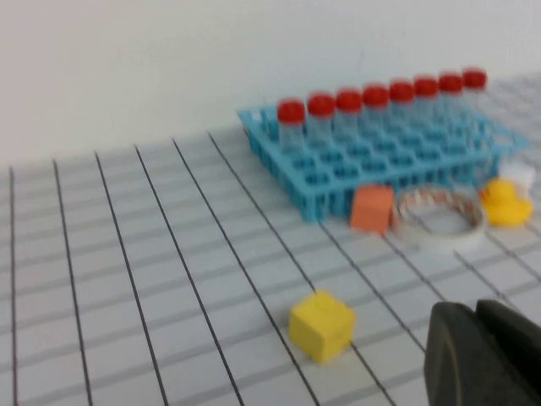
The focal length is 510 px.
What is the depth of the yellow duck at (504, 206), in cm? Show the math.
Actual size ≈ 4.8 cm
Opposite edges: (485, 187), (521, 223)
Apparent size = sqrt((521 - 485)^2 + (223 - 187)^2) = 51 px
Depth = focal length * actual size / apparent size = 510 * 4.8 / 51 = 48.0 cm
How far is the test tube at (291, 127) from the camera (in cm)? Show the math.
Actual size ≈ 5.3 cm
Opposite edges: (291, 98), (291, 150)
Apparent size = 150 - 98 = 52 px
Depth = focal length * actual size / apparent size = 510 * 5.3 / 52 = 52.0 cm
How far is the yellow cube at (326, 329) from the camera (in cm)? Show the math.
Actual size ≈ 4.6 cm
Opposite edges: (297, 304), (345, 346)
Apparent size = sqrt((345 - 297)^2 + (346 - 304)^2) = 64 px
Depth = focal length * actual size / apparent size = 510 * 4.6 / 64 = 36.7 cm
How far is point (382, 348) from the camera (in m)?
0.377
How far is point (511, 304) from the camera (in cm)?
41.6
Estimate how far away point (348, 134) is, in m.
0.551
